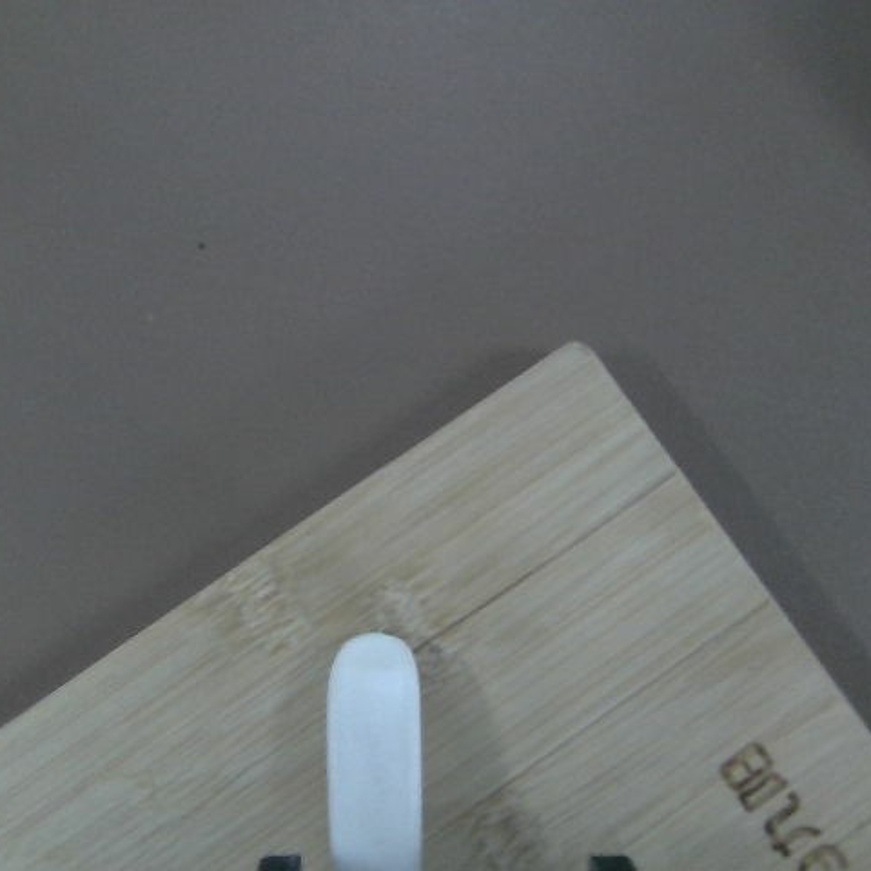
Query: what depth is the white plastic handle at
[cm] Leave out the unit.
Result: 15
